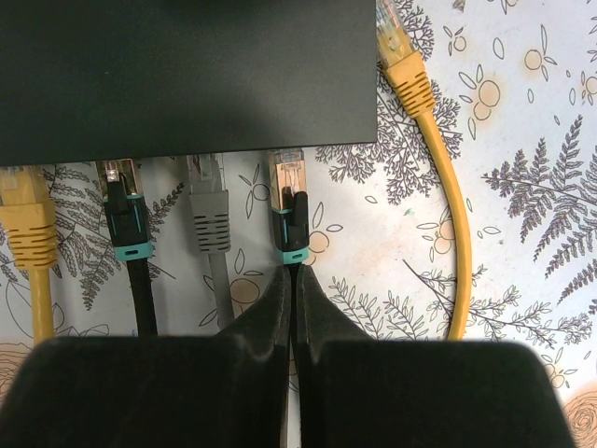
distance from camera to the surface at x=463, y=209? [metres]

0.159 m

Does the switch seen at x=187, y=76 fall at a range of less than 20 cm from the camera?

Yes

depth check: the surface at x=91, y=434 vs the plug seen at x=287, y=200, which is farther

The plug seen at x=287, y=200

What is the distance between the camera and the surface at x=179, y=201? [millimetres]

139 mm

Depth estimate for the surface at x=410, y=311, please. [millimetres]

169 mm

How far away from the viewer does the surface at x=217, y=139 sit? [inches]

4.4 in

